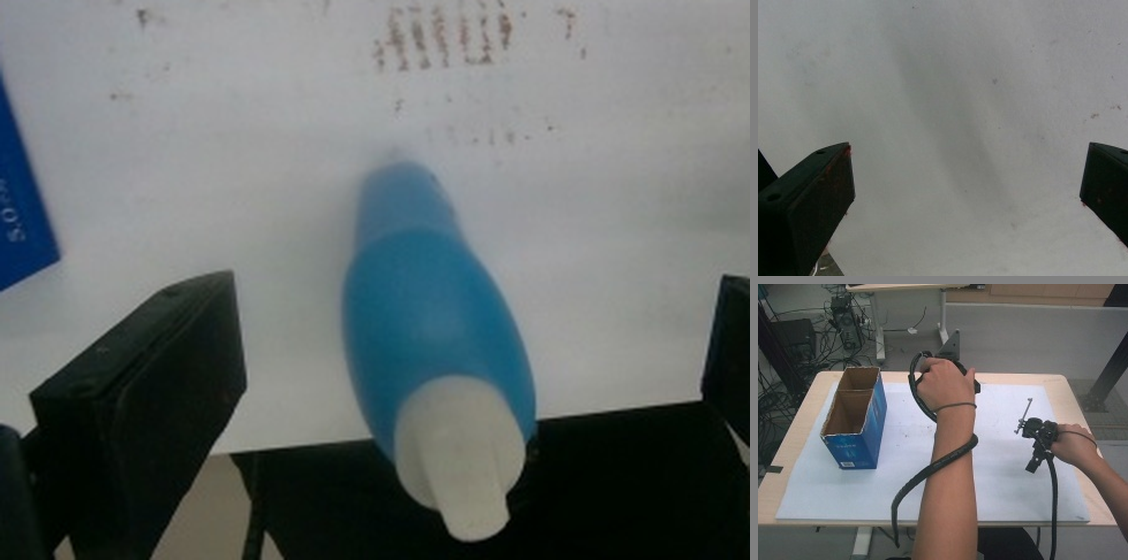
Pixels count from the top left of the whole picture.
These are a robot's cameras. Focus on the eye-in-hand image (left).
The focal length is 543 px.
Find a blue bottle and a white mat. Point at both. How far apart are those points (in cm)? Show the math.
Blue bottle: at (435, 337), depth ~ 16.3 cm
White mat: at (661, 150), depth ~ 32.0 cm
Offset in the image plane ~ 16.5 cm
Depth offset = 32.0 - 16.3 = 15.7 cm
Straight-line distance = sqrt(offset in the image plane**2 + depth offset**2) = sqrt(16.5**2 + 15.7**2) = 22.8 cm
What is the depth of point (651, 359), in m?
0.37
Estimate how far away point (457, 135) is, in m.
0.30
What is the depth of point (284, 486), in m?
0.46
